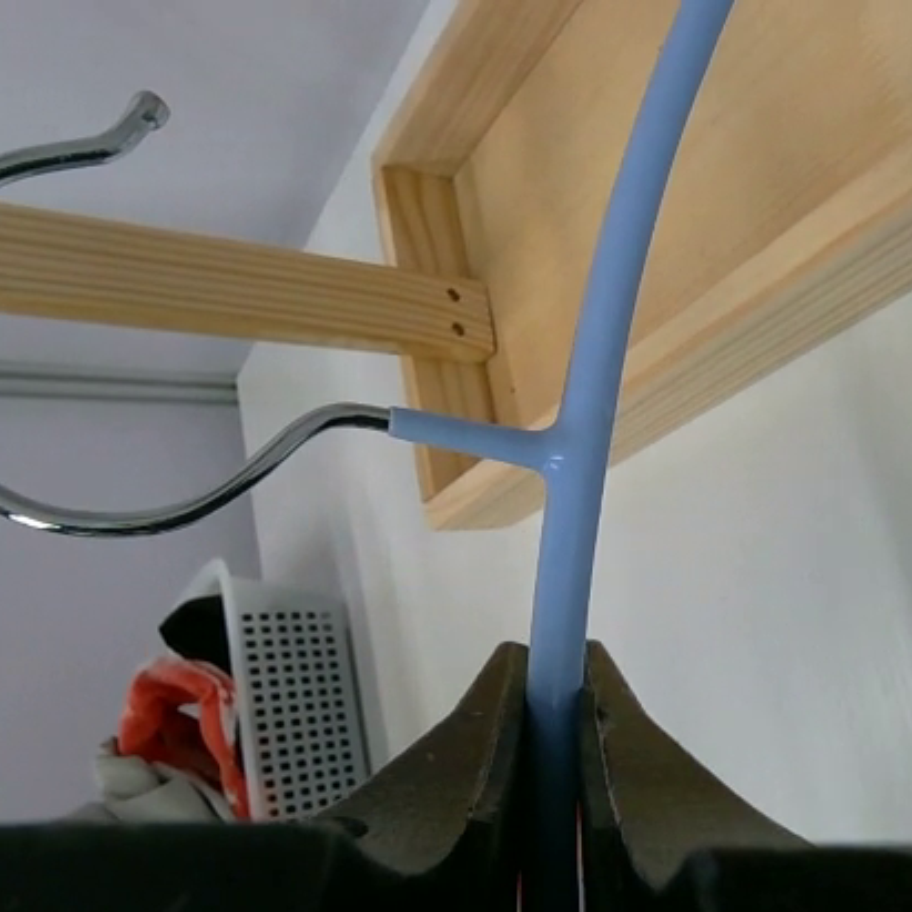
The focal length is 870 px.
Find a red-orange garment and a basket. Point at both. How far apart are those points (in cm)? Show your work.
Red-orange garment: pixel (158, 731), depth ~ 62.4 cm
Basket: pixel (291, 655), depth ~ 68.0 cm
Offset across the image ~ 9.2 cm
Depth offset = 68.0 - 62.4 = 5.6 cm
Straight-line distance = sqrt(offset across the image**2 + depth offset**2) = sqrt(9.2**2 + 5.6**2) = 10.8 cm
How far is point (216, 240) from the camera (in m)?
0.426
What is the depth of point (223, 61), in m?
0.618
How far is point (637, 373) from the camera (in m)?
0.328
